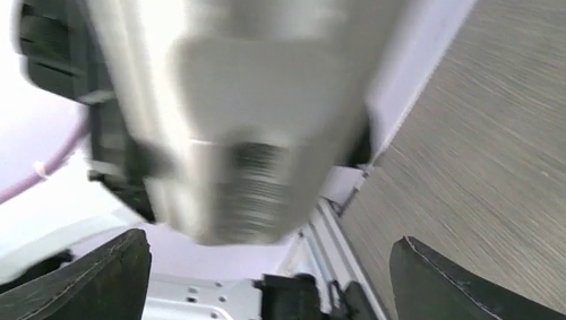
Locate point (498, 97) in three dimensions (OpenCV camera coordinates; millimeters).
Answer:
(228, -65, 521)

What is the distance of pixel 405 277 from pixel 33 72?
24.0cm

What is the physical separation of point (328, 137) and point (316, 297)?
428 millimetres

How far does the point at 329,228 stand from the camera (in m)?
0.74

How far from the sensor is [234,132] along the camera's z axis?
0.10m

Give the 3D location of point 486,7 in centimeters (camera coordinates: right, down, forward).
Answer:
(24.8, -18.6, 60.8)

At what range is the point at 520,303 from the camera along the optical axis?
91mm

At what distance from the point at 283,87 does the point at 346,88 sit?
0.036 feet

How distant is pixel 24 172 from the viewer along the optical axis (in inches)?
27.30

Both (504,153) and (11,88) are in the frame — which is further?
(11,88)

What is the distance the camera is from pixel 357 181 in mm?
768

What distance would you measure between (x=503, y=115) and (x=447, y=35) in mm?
201

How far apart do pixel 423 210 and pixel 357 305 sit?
141mm

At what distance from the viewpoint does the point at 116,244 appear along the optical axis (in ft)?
0.42

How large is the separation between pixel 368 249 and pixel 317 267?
0.405 feet

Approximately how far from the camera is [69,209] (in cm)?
34.8

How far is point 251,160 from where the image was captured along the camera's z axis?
0.11 m

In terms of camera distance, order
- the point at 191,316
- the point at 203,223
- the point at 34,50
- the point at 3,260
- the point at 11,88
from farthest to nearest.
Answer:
1. the point at 11,88
2. the point at 191,316
3. the point at 3,260
4. the point at 34,50
5. the point at 203,223

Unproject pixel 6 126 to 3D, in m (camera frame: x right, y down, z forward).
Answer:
(-0.377, -0.046, 0.664)

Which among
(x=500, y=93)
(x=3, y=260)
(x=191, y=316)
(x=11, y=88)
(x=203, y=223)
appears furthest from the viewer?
(x=11, y=88)

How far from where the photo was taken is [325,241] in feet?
2.43

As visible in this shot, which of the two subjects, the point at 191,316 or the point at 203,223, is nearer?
the point at 203,223
